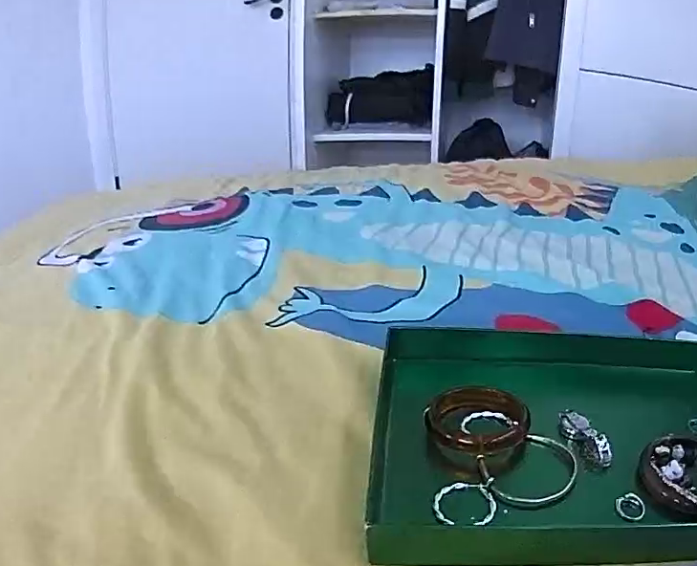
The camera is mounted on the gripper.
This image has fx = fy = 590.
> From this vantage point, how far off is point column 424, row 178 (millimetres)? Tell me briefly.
From the viewpoint of this photo, point column 424, row 178 is 1082 millimetres away.
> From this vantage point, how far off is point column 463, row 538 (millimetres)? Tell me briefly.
From the viewpoint of this photo, point column 463, row 538 is 292 millimetres away.
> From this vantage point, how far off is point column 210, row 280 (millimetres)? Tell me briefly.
From the viewpoint of this photo, point column 210, row 280 is 694 millimetres away.
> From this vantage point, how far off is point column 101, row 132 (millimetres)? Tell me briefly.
From the viewpoint of this photo, point column 101, row 132 is 2420 millimetres away.
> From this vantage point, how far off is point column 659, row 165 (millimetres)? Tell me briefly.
From the viewpoint of this photo, point column 659, row 165 is 1163 millimetres away.
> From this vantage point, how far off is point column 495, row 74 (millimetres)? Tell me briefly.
From the viewpoint of this photo, point column 495, row 74 is 1672 millimetres away.
